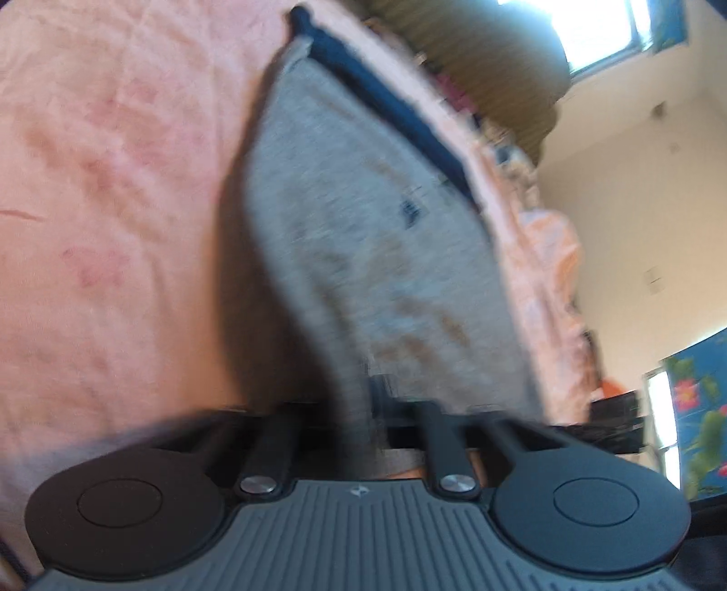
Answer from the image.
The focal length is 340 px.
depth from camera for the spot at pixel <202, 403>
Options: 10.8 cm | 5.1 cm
10.8 cm
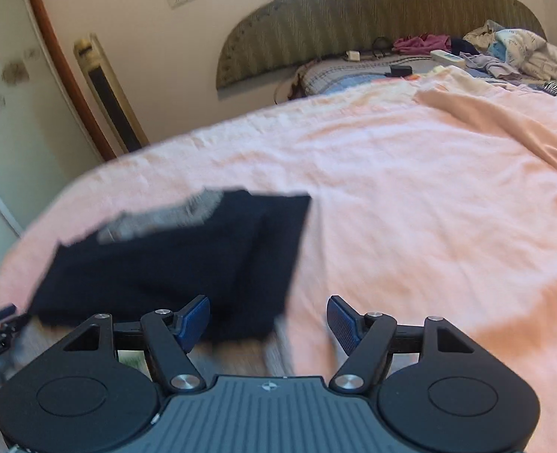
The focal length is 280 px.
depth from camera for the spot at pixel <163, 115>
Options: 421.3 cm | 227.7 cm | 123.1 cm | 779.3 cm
123.1 cm
